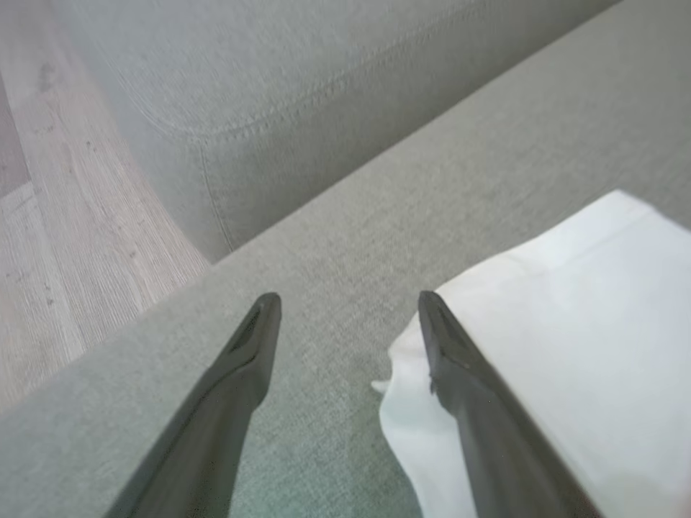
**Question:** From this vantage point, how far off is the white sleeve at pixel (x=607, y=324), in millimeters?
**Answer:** 117 millimeters, roughly.

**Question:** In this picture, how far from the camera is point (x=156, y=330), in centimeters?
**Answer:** About 16.3 centimeters from the camera.

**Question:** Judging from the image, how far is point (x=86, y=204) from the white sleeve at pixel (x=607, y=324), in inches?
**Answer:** They're about 33.2 inches apart.

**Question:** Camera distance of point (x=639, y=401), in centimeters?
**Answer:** Around 10.2 centimeters.

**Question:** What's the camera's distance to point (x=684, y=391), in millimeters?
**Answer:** Maybe 101 millimeters.

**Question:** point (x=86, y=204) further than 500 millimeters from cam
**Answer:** yep

